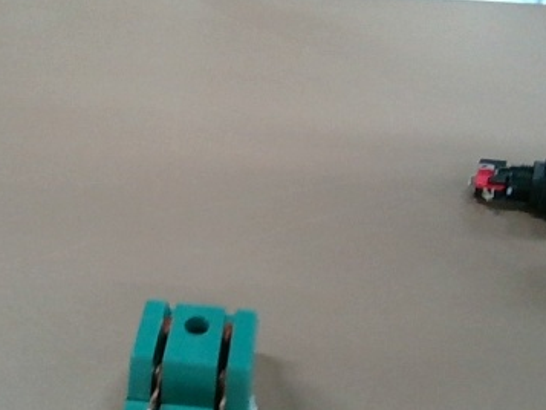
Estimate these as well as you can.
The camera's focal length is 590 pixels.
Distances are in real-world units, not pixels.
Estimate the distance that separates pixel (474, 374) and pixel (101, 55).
15.1 inches
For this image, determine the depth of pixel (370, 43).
22.0 inches
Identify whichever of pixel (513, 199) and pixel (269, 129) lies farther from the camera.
pixel (269, 129)
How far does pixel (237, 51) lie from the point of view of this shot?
20.6 inches
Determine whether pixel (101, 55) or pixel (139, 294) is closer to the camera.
pixel (139, 294)
